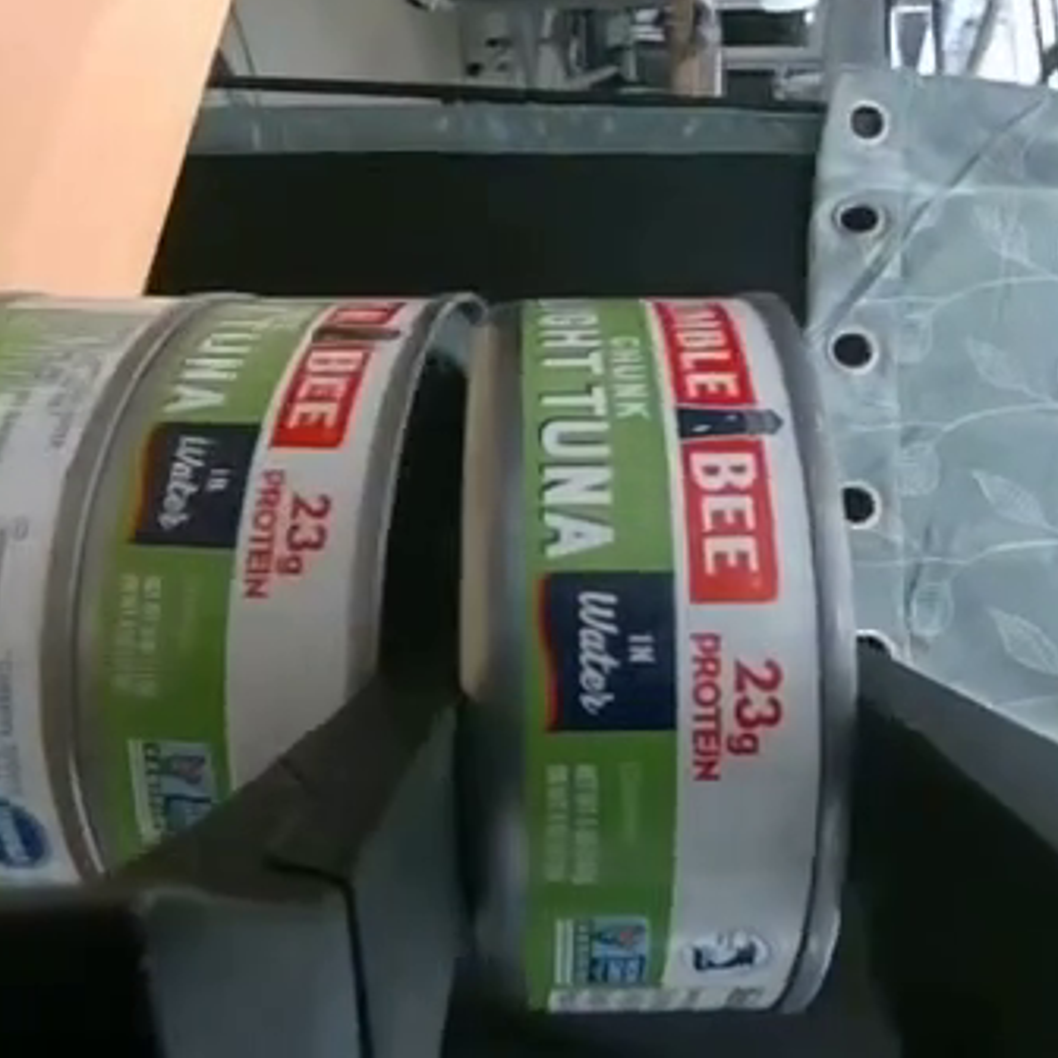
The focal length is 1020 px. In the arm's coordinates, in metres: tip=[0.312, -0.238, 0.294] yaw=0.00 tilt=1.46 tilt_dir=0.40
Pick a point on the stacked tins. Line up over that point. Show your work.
Stacked tins: at (322, 634)
Spot straight below the gripper: left of the image
Error right in the image: about -0.019 m (measured in the arm's xy plane; from this camera angle, the point appears right of the landing spot)
Error up in the image: about 0.005 m
Image right, in the arm's axes = (cos(yaw), sin(yaw)) = (cos(0.00), sin(0.00)) = (1.000, 0.000)
Image up, in the arm's axes = (-sin(yaw), cos(yaw)) = (0.000, 1.000)
Move = error right * image right + error up * image up = -0.019 * (1.000, 0.000) + 0.005 * (0.000, 1.000) = (-0.019, 0.005) m
Goal = tip + move = (0.312, -0.238) + (-0.019, 0.005) = (0.293, -0.233) m
Distance to move = sqrt((-0.019)^2 + 0.005^2) = 0.01965 m
Lined up to begin with (within 0.02 m)? 0.01965 < 0.02, so yes
